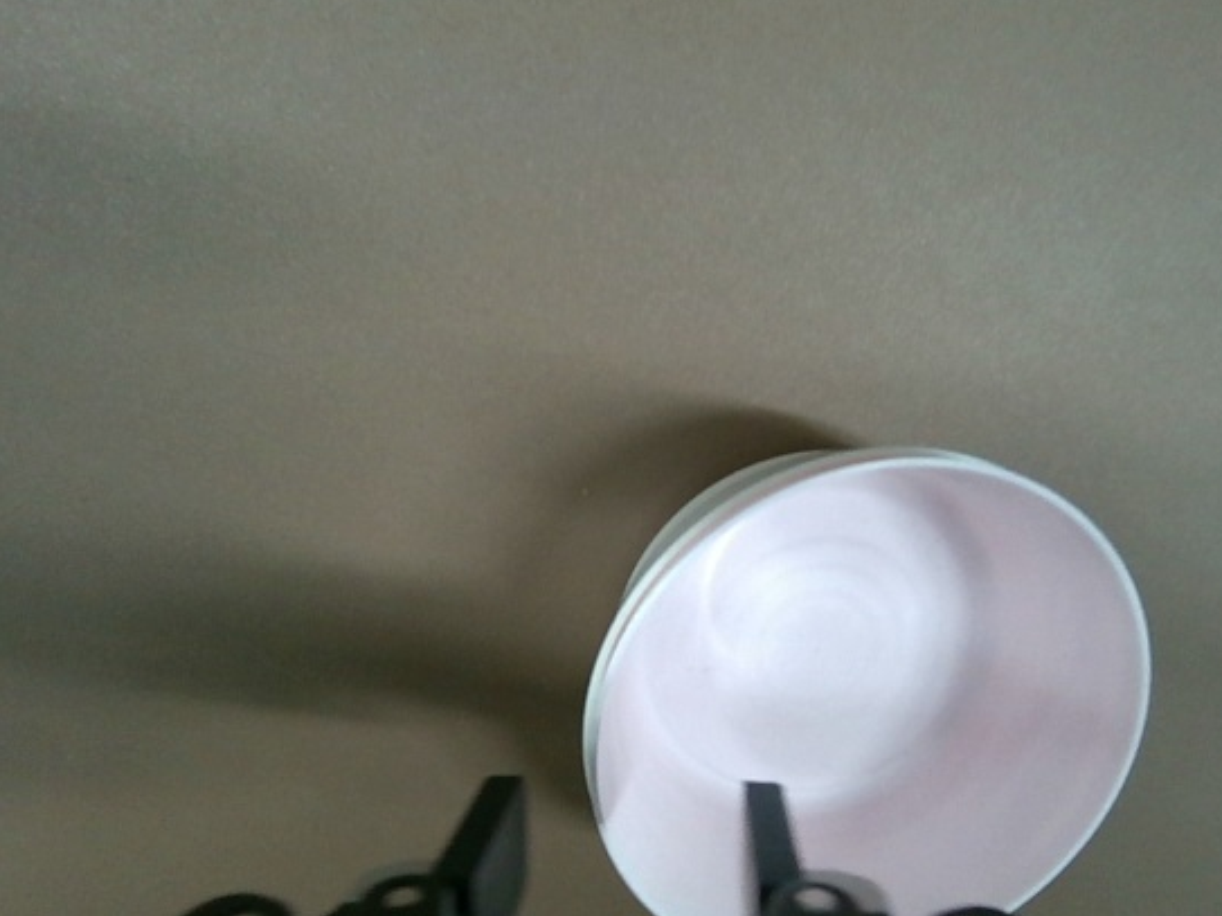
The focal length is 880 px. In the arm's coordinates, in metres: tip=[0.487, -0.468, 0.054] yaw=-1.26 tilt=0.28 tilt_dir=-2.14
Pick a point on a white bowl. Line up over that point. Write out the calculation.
White bowl: pixel (615, 660)
Spot straight below the gripper: (628, 845)
Offset right in the picture ≈ -0.001 m
Offset up in the picture ≈ 0.040 m
Picture right, in the arm's axes = (cos(yaw), sin(yaw)) = (cos(-1.26), sin(-1.26)) = (0.306, -0.952)
Picture up, in the arm's axes = (-sin(yaw), cos(yaw)) = (0.952, 0.306)
Move = offset right * picture right + offset up * picture up = -0.001 * (0.306, -0.952) + 0.040 * (0.952, 0.306) = (0.038, 0.013) m
Goal = tip + move = (0.487, -0.468) + (0.038, 0.013) = (0.525, -0.455) m
Distance to move = sqrt(0.038^2 + 0.013^2) = 0.040 m
Already lined up (within 0.02 m)? 0.040 >= 0.02, so no
